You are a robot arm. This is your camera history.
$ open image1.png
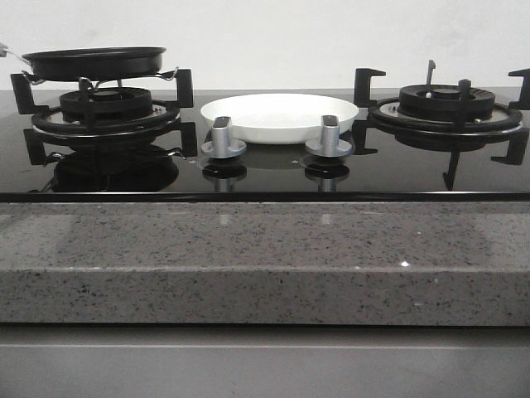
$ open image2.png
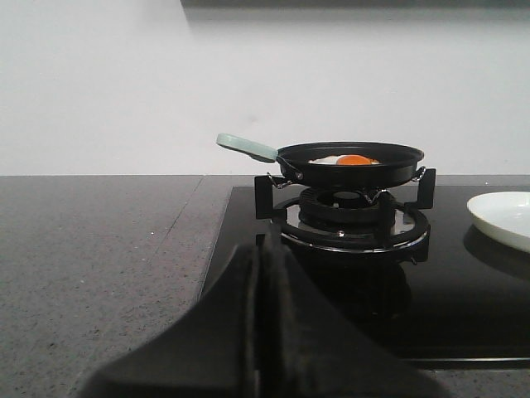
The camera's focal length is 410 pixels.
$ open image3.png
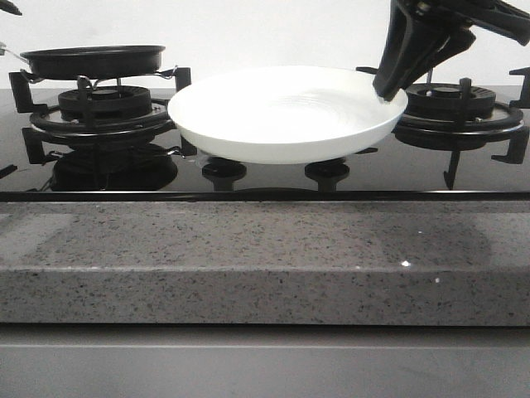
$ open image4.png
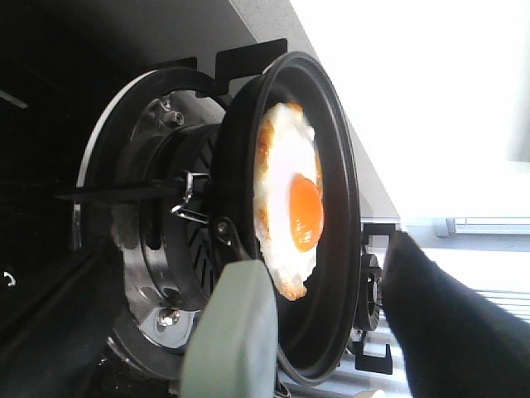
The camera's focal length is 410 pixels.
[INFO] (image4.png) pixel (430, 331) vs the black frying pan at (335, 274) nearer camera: pixel (430, 331)
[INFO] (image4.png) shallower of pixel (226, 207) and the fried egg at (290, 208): pixel (226, 207)
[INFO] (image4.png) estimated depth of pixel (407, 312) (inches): 3.6
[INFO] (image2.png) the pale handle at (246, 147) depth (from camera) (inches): 15.0
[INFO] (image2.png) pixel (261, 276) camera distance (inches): 4.4
